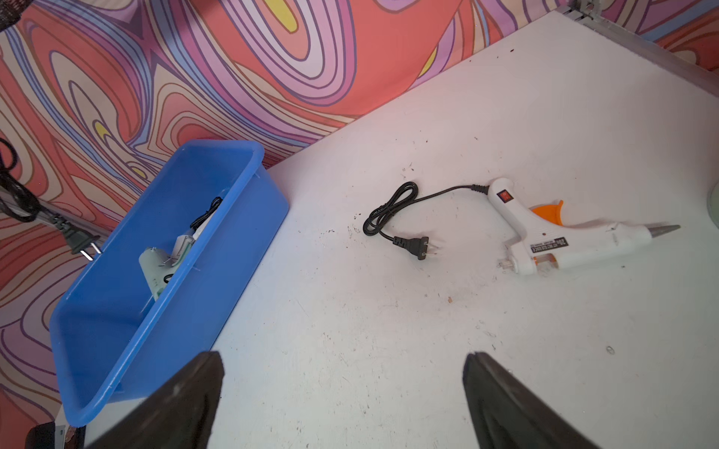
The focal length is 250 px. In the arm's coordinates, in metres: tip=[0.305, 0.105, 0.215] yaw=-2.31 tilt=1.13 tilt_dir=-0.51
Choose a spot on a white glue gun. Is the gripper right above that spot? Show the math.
White glue gun: at (576, 240)
Going straight down, the gripper lands at: (439, 398)
Gap right in the picture ≈ 0.155 m
Gap up in the picture ≈ 0.116 m
Picture right, in the arm's axes = (cos(yaw), sin(yaw)) = (cos(-2.31), sin(-2.31)) = (-0.674, -0.739)
Picture up, in the arm's axes = (-sin(yaw), cos(yaw)) = (0.739, -0.674)
Move = gap right · picture right + gap up · picture up = 0.155 · (-0.674, -0.739) + 0.116 · (0.739, -0.674) = (-0.019, -0.193) m
Goal = tip + move = (0.305, 0.105) + (-0.019, -0.193) = (0.286, -0.088) m
Distance to move = √((-0.019)² + (-0.193)²) = 0.194 m
Lined up (within 0.02 m)? 0.194 ≥ 0.02, so no
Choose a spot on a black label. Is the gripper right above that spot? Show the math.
Black label: at (549, 245)
Going straight down, the gripper lands at: (439, 398)
Gap right in the picture ≈ 0.133 m
Gap up in the picture ≈ 0.116 m
Picture right, in the arm's axes = (cos(yaw), sin(yaw)) = (cos(-2.31), sin(-2.31)) = (-0.674, -0.739)
Picture up, in the arm's axes = (-sin(yaw), cos(yaw)) = (0.739, -0.674)
Move = gap right · picture right + gap up · picture up = 0.133 · (-0.674, -0.739) + 0.116 · (0.739, -0.674) = (-0.004, -0.176) m
Goal = tip + move = (0.305, 0.105) + (-0.004, -0.176) = (0.301, -0.071) m
Distance to move = √((-0.004)² + (-0.176)²) = 0.176 m
Lined up (within 0.02 m)? 0.176 ≥ 0.02, so no
